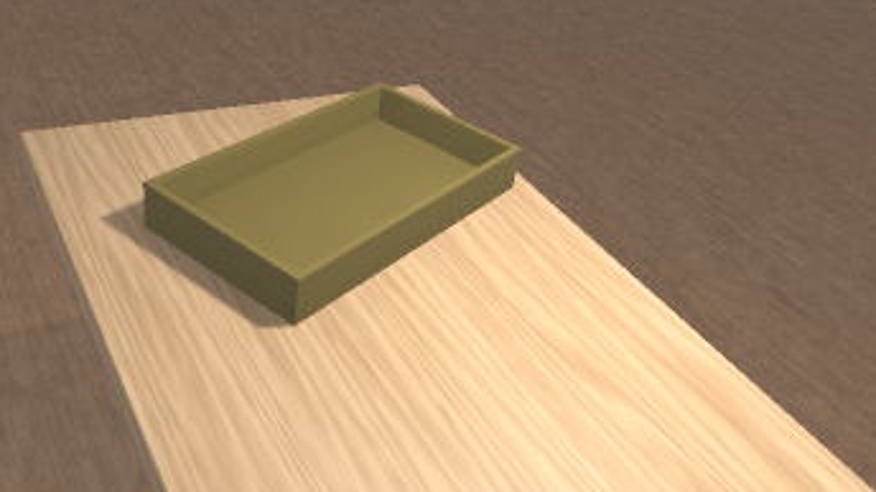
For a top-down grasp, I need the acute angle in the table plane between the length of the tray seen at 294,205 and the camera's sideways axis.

About 54°.

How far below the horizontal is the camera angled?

About 34°.

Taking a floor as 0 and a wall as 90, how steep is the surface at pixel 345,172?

About 0°.

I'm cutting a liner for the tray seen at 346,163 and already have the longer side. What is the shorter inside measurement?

About 0.194 m.

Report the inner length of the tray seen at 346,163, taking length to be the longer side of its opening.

About 0.357 m.

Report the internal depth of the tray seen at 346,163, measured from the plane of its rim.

About 0.044 m.

